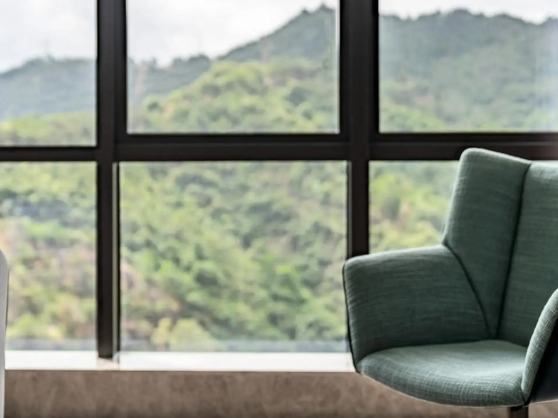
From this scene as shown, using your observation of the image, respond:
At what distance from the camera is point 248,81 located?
11.2ft

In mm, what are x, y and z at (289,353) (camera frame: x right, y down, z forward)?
(41, 585, 3453)

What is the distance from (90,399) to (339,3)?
184cm

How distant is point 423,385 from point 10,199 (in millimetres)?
1990

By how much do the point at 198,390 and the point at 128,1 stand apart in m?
1.58

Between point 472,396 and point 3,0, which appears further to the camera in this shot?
point 3,0

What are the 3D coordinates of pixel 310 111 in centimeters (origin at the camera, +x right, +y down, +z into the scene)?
(13, -39, 342)

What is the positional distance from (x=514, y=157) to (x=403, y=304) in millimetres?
954

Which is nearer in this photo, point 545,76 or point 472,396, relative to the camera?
point 472,396

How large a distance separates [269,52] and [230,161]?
0.47 metres

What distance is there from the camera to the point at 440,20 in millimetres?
3379

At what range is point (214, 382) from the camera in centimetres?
328

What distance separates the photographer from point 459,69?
3386mm

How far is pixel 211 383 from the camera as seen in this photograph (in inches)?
129

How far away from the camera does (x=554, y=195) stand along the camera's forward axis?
267 centimetres

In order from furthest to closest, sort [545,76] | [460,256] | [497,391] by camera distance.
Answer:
1. [545,76]
2. [460,256]
3. [497,391]

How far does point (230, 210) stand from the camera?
3.42 metres

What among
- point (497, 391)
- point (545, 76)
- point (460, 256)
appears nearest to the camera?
point (497, 391)

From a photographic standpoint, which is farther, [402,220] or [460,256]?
[402,220]

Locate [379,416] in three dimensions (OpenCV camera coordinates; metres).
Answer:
(0.38, 0.80, 3.28)

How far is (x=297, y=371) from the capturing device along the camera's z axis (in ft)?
10.7

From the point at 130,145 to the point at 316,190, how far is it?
769 mm

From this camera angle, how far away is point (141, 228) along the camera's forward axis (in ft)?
11.3
